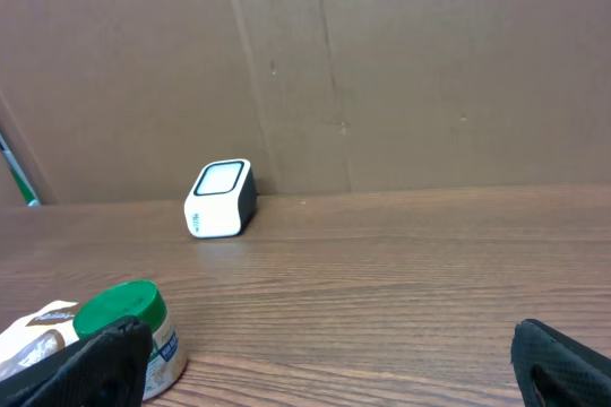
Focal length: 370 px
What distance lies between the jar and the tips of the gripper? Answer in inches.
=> 11 inches.
